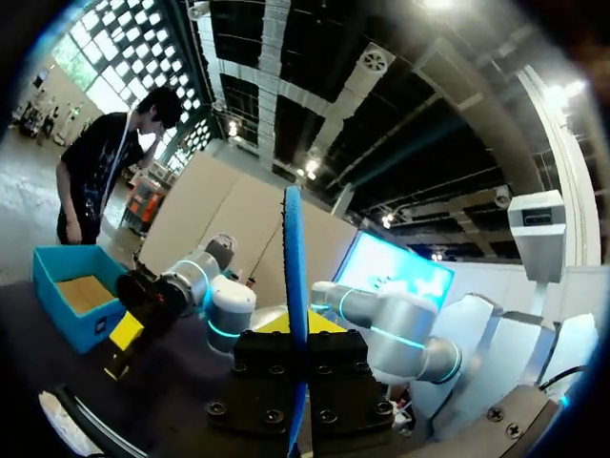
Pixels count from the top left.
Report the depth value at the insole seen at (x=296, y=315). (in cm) 8.6 centimetres
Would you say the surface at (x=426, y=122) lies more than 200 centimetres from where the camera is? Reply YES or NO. YES
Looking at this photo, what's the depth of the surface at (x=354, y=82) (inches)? 152.7 inches
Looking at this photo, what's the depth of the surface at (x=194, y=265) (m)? 0.383 metres
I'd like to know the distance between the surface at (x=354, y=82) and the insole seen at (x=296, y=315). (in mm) 5524 millimetres
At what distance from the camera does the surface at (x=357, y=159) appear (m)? 6.681 metres
